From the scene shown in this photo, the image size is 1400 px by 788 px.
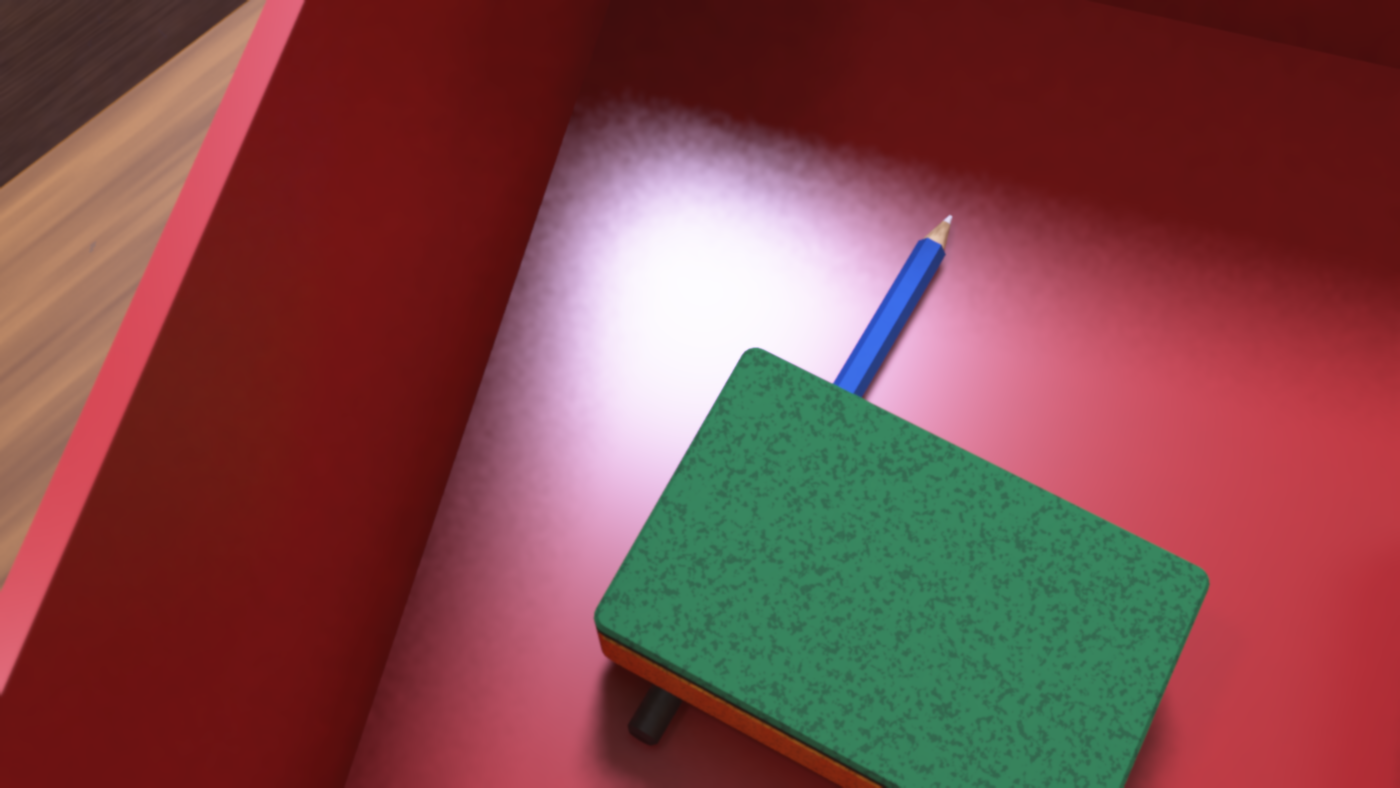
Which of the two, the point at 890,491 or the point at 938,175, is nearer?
the point at 890,491

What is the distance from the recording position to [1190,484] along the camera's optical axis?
35.4 centimetres

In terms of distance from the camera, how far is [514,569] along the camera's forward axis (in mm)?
342

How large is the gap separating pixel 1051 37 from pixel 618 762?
219 mm

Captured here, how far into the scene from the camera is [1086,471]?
1.164 ft

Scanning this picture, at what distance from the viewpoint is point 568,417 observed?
1.169ft

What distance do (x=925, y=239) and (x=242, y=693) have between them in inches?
7.89

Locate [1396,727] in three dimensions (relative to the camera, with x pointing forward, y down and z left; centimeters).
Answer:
(33.3, 7.3, -15.2)

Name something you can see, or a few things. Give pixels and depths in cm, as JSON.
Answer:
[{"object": "sponge", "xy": [894, 599], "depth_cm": 30.0}]

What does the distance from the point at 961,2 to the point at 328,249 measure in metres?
0.232

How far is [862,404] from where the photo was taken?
315 mm

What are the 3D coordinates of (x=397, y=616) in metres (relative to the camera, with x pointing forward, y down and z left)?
(0.332, 0.048, 0.066)

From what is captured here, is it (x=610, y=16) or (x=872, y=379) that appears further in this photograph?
(x=610, y=16)

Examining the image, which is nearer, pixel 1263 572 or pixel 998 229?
pixel 1263 572

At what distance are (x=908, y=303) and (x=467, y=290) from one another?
0.107 meters

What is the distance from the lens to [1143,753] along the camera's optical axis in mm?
329

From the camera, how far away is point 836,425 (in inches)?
12.32

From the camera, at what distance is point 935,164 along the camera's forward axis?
1.269 feet
